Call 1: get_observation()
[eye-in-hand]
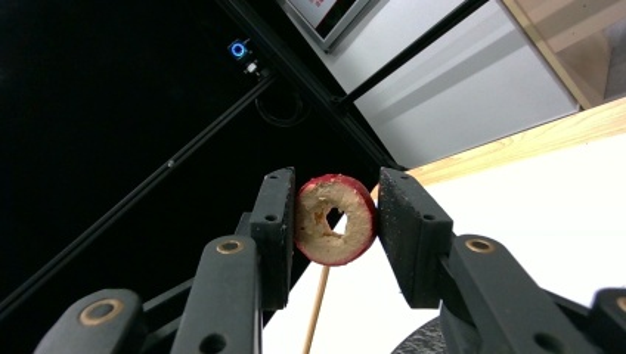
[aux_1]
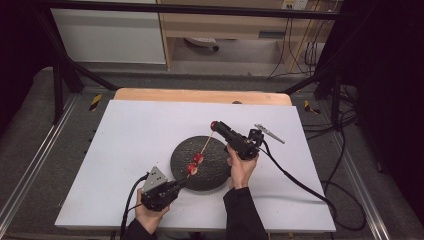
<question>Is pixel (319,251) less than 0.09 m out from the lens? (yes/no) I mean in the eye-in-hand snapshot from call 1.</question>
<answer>no</answer>
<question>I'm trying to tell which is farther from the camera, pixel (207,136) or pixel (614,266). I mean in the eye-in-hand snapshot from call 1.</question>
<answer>pixel (207,136)</answer>
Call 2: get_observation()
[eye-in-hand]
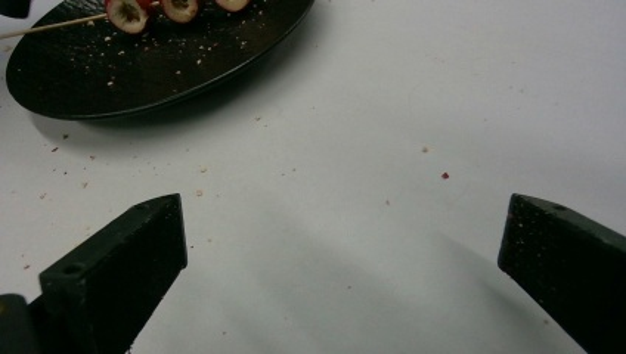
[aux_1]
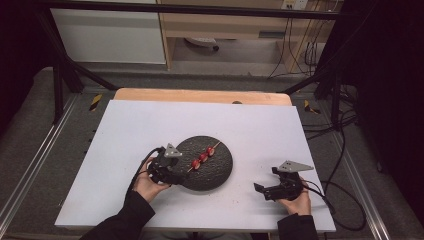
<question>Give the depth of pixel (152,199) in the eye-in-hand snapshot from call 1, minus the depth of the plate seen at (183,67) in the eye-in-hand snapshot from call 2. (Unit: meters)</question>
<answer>1.005 m</answer>
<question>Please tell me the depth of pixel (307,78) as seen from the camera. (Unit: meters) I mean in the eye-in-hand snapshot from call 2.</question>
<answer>0.181 m</answer>
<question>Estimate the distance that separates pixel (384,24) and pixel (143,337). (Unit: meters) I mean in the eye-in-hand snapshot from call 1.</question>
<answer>1.634 m</answer>
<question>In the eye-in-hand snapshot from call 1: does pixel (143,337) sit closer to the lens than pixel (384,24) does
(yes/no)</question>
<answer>yes</answer>
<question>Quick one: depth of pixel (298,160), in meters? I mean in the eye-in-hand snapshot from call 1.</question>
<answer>1.575 m</answer>
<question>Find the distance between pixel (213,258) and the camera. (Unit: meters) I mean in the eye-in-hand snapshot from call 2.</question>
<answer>0.126 m</answer>
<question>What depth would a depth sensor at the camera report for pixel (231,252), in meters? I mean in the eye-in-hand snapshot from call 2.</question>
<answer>0.127 m</answer>
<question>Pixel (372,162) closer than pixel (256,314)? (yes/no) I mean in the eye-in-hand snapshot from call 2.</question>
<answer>no</answer>
